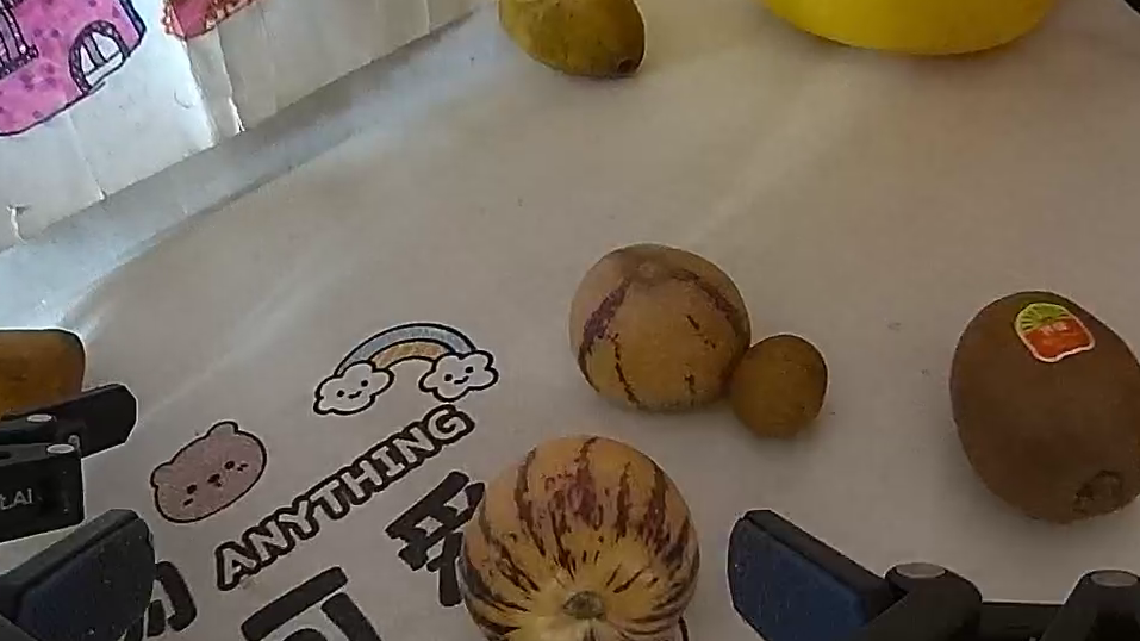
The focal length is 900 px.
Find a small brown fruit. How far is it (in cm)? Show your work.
Pixel: (658, 324)
Endpoints: (570, 328), (749, 328)
Size in pixels = 749 − 570 = 179 px
Real size ≈ 5.0 cm
Depth = focal length × real size / size in pixels = 900 × 5.0 / 179 = 25.1 cm
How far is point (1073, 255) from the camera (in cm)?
25.3
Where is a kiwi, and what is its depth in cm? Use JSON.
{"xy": [1056, 416], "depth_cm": 17.3}
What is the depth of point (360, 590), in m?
0.23
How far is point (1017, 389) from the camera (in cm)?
18.2
